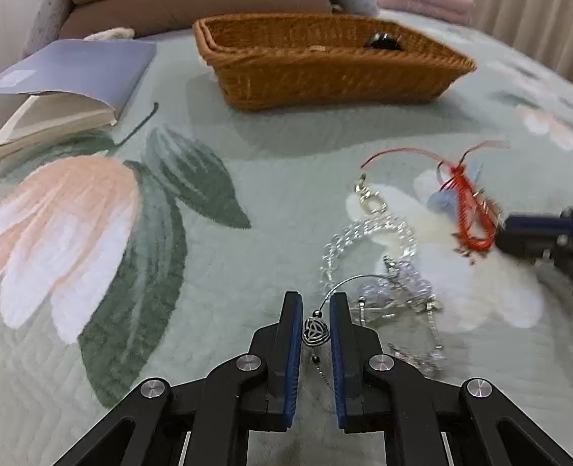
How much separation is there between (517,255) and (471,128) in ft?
0.601

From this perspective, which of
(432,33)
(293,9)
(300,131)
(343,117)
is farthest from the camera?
(432,33)

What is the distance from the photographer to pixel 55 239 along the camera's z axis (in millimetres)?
158

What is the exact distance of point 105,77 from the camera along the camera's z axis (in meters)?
0.267

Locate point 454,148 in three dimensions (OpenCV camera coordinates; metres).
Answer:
(0.151, -0.076, 0.248)

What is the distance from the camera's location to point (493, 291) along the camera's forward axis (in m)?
0.147

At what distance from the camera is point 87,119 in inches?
9.37

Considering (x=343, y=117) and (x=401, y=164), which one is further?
(x=343, y=117)

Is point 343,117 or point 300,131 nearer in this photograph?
point 300,131

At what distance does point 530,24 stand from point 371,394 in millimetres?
2274

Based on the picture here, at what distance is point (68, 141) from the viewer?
23.1 cm

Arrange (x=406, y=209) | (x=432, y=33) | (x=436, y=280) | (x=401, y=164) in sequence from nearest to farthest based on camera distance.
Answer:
(x=436, y=280) < (x=406, y=209) < (x=401, y=164) < (x=432, y=33)

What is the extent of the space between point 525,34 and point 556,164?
6.375ft

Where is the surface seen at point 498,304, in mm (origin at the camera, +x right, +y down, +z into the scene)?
(115, 41, 142)

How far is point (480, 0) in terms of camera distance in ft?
4.802

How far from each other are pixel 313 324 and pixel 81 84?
0.302 metres

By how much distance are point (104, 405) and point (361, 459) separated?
0.350ft

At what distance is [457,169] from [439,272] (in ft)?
0.256

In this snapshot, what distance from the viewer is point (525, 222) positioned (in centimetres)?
16.2

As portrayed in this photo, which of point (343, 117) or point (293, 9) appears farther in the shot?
point (293, 9)

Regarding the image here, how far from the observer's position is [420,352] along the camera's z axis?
0.412 feet

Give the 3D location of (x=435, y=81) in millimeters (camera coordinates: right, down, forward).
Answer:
(152, -157, 271)

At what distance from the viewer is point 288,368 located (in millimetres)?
77
